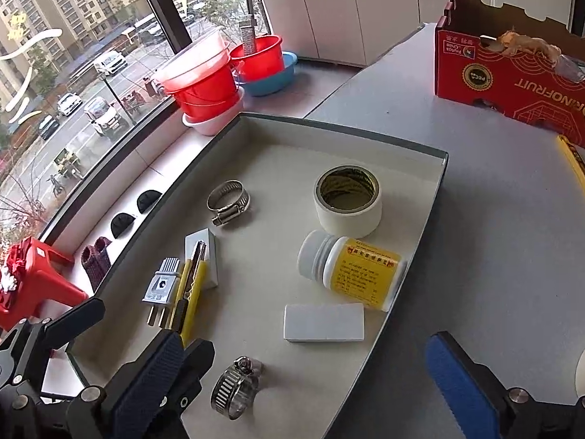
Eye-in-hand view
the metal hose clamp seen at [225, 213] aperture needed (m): 0.03
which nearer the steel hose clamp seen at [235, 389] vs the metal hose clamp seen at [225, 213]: steel hose clamp
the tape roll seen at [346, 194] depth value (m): 0.22
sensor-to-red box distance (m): 0.20
